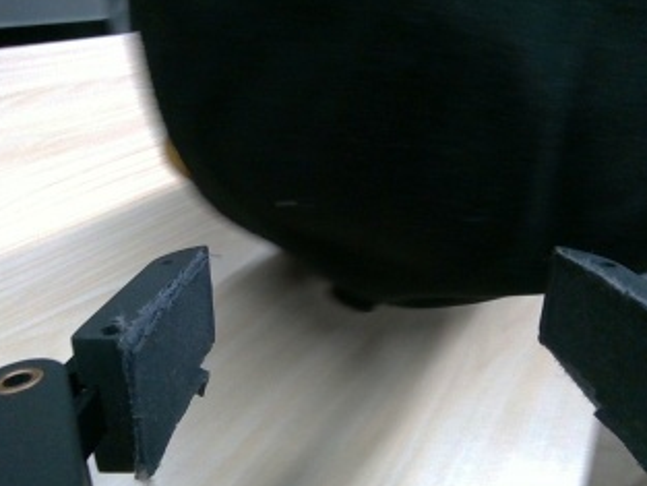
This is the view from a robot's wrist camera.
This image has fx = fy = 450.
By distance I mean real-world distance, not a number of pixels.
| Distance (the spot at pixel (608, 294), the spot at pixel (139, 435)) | 8.2cm. |
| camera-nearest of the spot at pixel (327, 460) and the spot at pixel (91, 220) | The spot at pixel (327, 460). |
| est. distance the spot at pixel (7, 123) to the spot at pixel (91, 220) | 14.2cm. |
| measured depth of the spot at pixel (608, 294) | 7.7cm. |
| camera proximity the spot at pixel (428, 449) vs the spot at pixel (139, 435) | The spot at pixel (139, 435). |
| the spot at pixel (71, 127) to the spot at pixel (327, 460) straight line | 33.7cm. |
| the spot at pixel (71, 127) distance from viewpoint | 38.0cm. |
